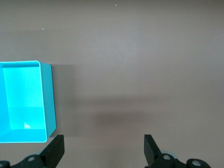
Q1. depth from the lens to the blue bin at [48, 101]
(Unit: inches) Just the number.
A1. 21.8

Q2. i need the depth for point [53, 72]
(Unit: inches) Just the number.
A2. 23.6

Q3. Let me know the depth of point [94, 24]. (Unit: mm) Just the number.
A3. 566

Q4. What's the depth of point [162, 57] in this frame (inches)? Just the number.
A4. 22.5

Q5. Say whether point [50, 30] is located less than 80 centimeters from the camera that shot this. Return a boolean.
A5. true

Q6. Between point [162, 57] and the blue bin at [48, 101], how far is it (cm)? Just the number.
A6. 51.0

